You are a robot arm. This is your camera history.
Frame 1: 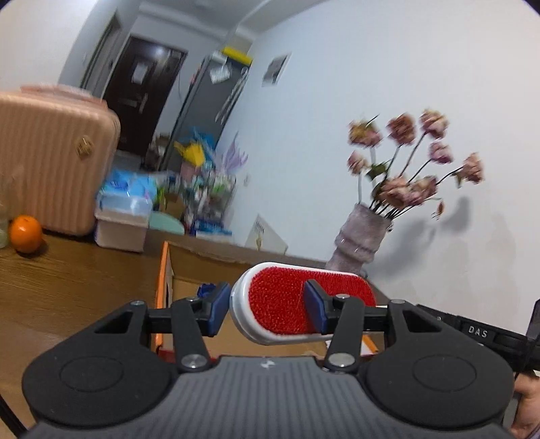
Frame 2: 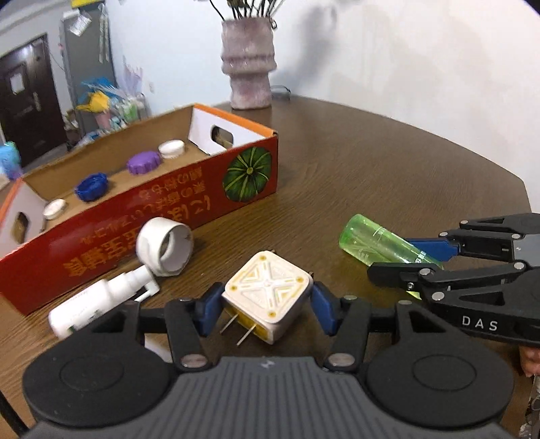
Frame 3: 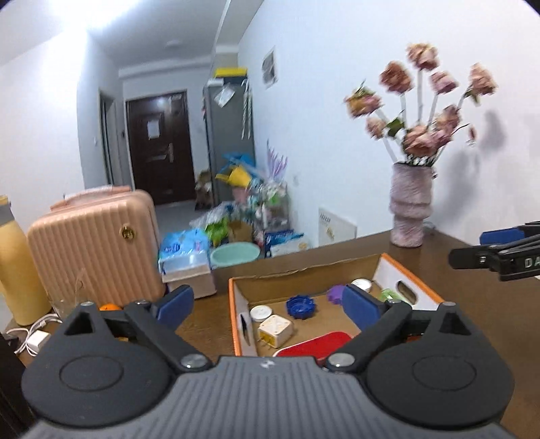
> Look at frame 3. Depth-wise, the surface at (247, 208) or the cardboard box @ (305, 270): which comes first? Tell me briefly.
The cardboard box @ (305, 270) is the nearer one.
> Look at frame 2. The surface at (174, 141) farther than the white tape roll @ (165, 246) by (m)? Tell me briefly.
Depth difference is 0.19 m.
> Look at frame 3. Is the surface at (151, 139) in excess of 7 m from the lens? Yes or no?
no
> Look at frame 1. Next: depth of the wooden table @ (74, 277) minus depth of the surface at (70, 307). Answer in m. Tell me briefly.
by 0.05 m
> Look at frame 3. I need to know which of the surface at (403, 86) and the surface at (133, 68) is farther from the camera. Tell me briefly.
I think the surface at (133, 68).
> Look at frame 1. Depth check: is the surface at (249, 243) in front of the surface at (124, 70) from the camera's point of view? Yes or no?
yes
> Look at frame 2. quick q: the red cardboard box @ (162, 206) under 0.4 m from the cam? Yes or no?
yes
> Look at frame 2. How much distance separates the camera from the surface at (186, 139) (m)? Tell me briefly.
0.40 m.
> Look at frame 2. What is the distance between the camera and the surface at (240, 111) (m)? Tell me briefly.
Its depth is about 0.57 m.
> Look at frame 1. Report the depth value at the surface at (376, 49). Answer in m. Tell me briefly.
Close to 1.03 m.
